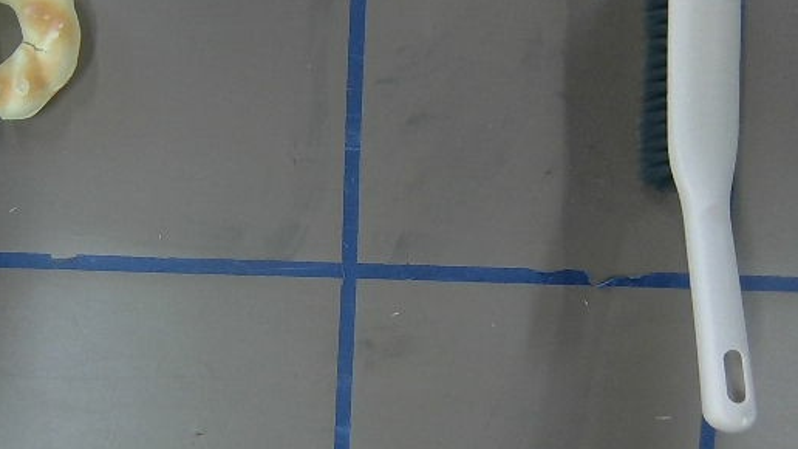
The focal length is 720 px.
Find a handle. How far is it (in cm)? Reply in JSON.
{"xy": [724, 361], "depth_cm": 38.2}
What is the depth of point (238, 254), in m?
0.457
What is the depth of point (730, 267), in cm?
38.9
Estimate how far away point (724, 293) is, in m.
0.386
